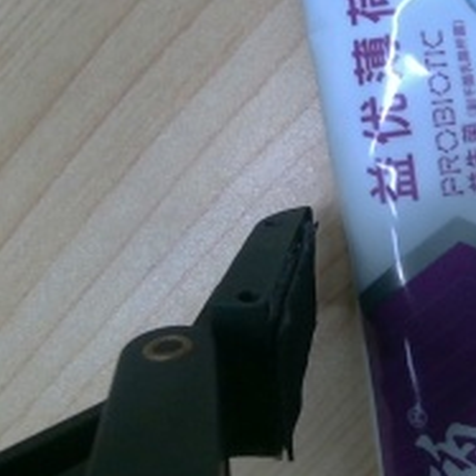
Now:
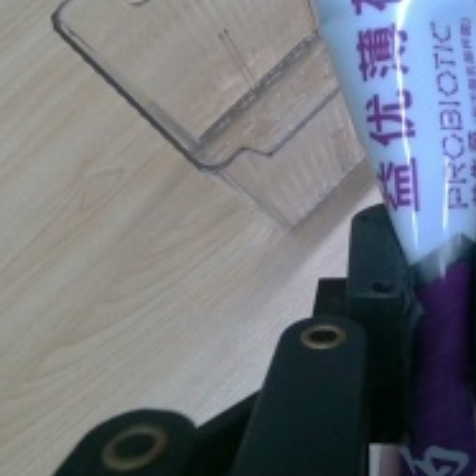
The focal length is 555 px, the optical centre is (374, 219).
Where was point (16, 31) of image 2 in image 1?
out of view
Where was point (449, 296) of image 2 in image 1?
moved
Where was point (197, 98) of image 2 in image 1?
out of view
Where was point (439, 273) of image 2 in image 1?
moved
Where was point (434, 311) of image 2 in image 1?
moved
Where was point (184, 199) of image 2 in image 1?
out of view
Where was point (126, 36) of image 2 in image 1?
out of view
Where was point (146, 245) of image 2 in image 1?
out of view
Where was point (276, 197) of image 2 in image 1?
out of view
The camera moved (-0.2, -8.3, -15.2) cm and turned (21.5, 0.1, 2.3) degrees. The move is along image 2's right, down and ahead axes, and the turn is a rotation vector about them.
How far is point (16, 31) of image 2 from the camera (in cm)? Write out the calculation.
Match in image 1: out of view, so can't triangulate
Depth ≈ 34.4 cm
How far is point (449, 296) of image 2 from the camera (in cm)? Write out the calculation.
Match in image 1: it moved, so can't triangulate
Depth ≈ 8.8 cm
